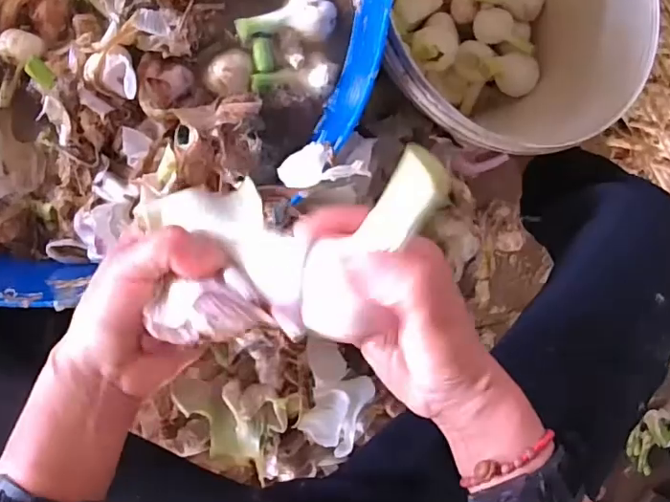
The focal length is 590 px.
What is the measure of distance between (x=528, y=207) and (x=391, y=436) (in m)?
0.300

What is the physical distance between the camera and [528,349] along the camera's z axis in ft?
1.464

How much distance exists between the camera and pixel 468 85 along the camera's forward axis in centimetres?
75.8

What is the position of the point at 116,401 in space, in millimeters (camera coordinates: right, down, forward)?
(-111, 78, 279)

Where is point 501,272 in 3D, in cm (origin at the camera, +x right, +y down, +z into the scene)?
(25.7, 3.3, 88.1)

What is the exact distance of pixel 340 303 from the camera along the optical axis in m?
0.264

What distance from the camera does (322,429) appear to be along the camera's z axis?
0.540 m

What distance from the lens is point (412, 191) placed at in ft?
0.833

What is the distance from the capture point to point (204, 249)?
27.7cm

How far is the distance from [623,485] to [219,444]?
2.845 ft

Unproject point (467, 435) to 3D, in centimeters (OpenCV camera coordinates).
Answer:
(7.3, 9.9, 30.1)

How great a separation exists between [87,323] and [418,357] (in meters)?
0.164

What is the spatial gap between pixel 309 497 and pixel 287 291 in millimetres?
205

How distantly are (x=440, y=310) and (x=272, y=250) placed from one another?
84 millimetres

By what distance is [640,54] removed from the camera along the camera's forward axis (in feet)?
1.641

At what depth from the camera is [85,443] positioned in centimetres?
27.1

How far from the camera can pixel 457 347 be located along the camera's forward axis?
0.276m
